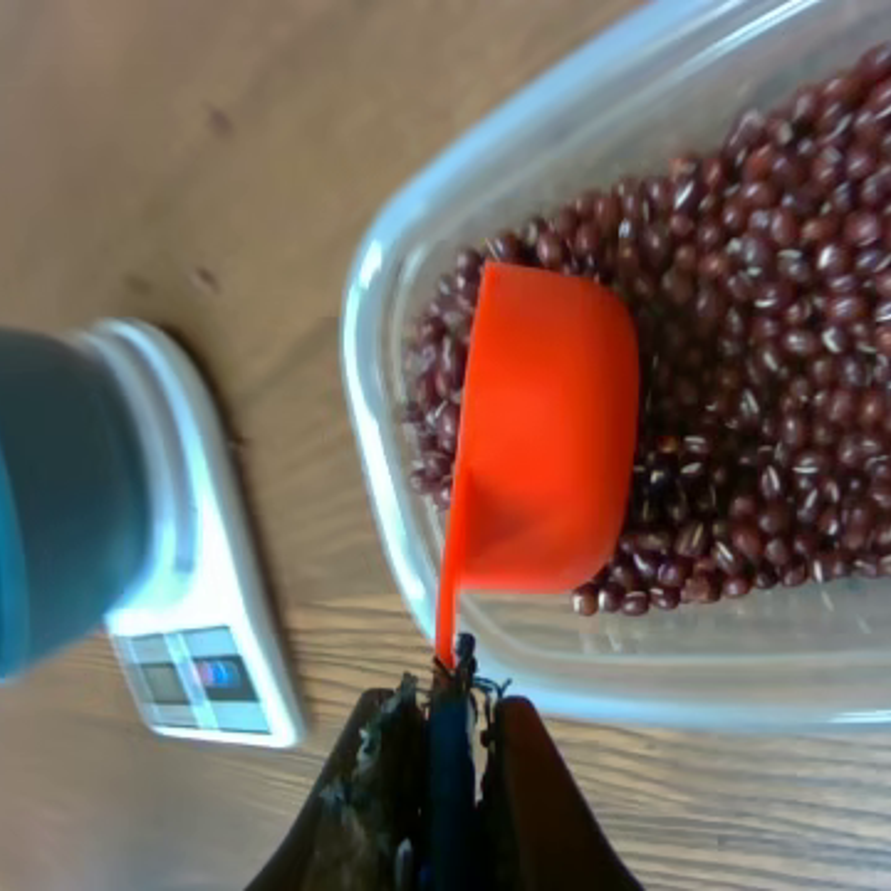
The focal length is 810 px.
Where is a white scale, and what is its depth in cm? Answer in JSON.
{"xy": [191, 629], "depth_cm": 39.5}
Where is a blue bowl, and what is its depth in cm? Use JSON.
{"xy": [25, 471], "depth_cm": 30.7}
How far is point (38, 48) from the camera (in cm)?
47.4
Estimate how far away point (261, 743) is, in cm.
38.1
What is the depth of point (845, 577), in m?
0.16
